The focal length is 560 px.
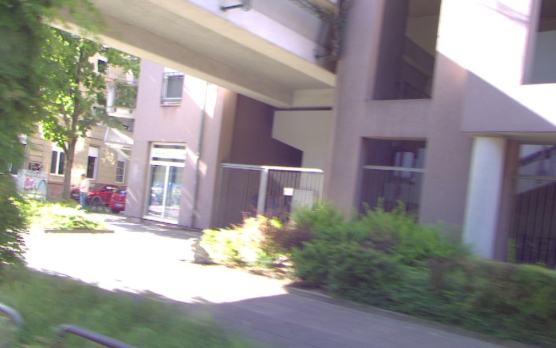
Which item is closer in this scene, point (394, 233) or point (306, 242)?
point (306, 242)

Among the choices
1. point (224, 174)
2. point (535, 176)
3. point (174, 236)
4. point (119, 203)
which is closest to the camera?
point (535, 176)

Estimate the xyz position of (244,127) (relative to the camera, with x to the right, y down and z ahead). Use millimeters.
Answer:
(-1153, -1507, 19206)

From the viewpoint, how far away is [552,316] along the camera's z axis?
6234 mm

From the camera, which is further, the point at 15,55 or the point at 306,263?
the point at 306,263

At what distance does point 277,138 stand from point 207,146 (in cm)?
245

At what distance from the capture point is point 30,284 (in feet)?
19.5

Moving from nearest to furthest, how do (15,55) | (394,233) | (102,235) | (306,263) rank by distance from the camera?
(15,55) → (306,263) → (394,233) → (102,235)

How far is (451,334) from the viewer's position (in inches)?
265

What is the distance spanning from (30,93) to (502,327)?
20.1 ft

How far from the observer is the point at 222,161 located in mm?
17696

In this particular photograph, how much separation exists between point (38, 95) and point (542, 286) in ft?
19.9

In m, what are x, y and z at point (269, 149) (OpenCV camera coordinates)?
(-0.32, -0.85, 20.39)

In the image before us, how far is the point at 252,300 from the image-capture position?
7355mm

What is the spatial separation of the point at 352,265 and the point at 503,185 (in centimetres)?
426

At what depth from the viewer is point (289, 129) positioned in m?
18.5

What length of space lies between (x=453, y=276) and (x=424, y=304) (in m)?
0.97

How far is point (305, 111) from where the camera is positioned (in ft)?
62.0

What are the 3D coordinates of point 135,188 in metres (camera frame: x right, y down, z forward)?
(-5.10, 0.50, 19.73)

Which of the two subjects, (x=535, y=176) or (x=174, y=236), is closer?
(x=535, y=176)

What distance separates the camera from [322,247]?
834 centimetres

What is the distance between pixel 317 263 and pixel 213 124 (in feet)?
33.5

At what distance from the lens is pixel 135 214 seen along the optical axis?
64.3ft
